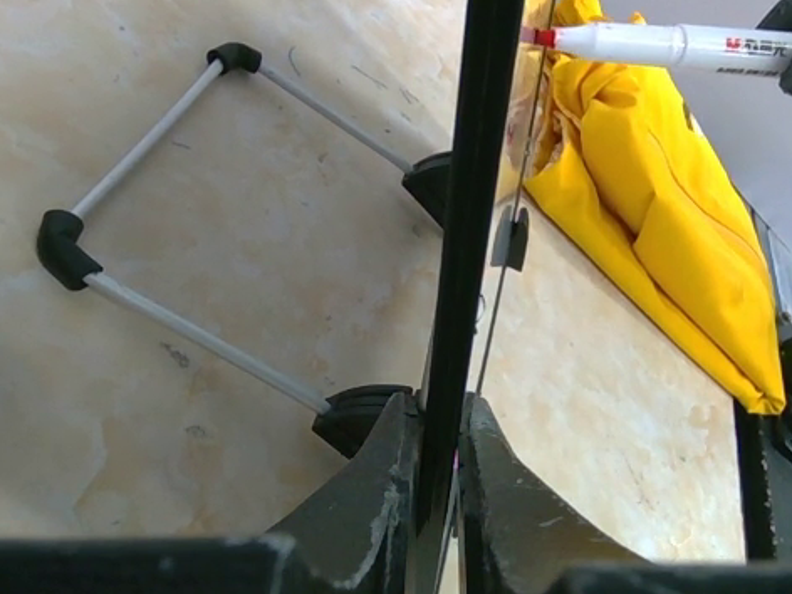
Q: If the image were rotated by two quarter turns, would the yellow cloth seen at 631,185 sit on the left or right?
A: left
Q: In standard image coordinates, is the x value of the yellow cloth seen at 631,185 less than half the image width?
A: no
